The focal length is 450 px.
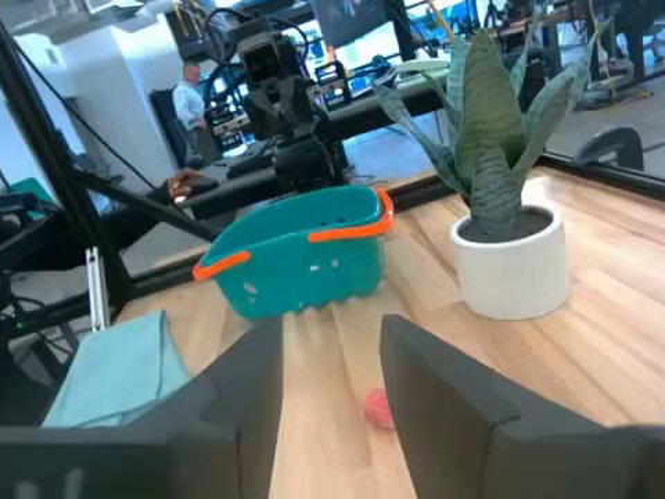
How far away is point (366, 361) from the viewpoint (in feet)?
1.356

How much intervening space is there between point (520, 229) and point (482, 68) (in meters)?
0.156

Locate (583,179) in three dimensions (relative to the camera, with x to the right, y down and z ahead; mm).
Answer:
(349, -97, 654)

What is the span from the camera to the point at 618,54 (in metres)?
4.313

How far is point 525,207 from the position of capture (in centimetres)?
41.2

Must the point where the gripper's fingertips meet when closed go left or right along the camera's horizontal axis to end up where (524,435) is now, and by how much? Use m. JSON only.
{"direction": "right", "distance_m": 0.022}

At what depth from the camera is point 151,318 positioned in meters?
0.608

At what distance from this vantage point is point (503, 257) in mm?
386

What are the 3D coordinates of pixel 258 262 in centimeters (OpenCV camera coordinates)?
(-7.8, 1.4, 46.5)

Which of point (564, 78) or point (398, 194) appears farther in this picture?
point (398, 194)

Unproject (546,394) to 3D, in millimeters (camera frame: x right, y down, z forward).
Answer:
(149, 101, 324)

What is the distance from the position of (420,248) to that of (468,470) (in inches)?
21.20

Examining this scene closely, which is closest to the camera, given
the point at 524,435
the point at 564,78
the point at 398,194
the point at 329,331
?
the point at 524,435

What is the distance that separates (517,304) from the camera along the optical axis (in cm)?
40.1

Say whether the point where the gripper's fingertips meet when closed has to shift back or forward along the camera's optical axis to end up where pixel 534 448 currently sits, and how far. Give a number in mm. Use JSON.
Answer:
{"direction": "back", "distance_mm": 57}

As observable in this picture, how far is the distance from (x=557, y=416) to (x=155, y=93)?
4.811 meters

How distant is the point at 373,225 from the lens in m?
0.446

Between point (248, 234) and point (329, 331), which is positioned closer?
point (329, 331)

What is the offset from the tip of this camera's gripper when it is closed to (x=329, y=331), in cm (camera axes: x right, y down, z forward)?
(-0.6, 6.8, 36.8)

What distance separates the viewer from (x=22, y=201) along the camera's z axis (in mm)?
839

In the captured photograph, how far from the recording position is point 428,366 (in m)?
0.079

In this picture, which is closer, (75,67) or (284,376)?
(284,376)

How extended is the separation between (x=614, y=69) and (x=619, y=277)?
4.710m

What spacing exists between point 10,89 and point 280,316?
0.498m

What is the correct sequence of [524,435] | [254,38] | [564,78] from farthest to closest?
[254,38] → [564,78] → [524,435]

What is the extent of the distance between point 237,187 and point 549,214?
0.783 m

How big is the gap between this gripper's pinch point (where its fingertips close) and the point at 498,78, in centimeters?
26.5
